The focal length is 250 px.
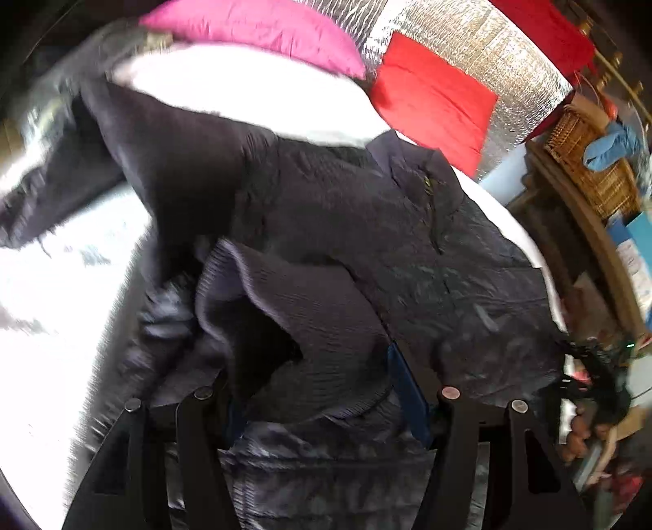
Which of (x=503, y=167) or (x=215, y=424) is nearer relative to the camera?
(x=215, y=424)

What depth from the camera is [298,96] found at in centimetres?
28.5

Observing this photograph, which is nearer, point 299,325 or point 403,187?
point 299,325

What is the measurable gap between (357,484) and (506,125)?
1.05 metres

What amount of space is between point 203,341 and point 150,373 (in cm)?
3.2

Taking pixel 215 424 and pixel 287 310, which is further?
pixel 287 310

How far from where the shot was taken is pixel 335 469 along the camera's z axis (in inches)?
4.10

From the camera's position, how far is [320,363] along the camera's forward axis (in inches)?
4.23

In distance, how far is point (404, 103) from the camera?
1.593ft

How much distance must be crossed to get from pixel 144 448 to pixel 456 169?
66.2cm

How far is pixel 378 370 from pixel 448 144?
656 mm

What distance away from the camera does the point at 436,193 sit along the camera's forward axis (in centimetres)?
28.2

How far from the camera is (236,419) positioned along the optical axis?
76mm

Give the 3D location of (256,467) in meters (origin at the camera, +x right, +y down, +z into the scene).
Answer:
(-0.033, 0.089, 0.092)

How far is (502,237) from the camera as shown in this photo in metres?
0.33

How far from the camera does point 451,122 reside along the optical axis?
51.8 cm

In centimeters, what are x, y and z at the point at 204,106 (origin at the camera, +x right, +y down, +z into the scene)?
(-16.8, -24.3, 25.6)
